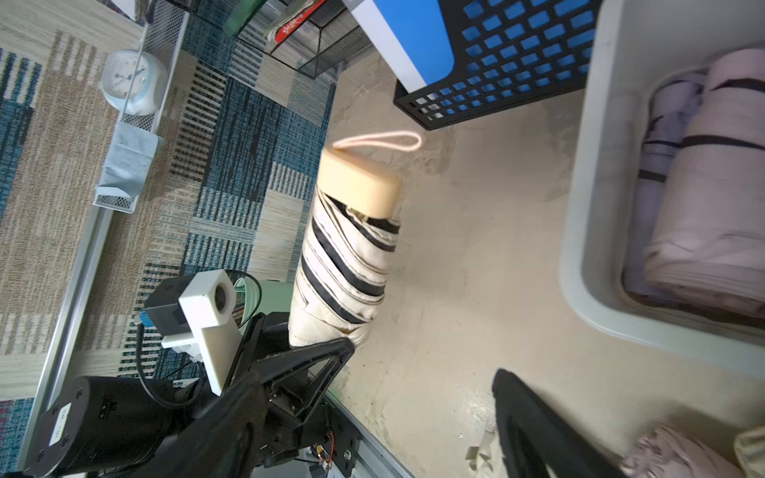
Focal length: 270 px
The horizontal offset in the image from the tool tip to the storage box at (657, 38) is 8 in right.
The photo places the storage box at (657, 38) at a depth of 8 in.
In my own camera frame, to point at the storage box at (657, 38) I have to go up.
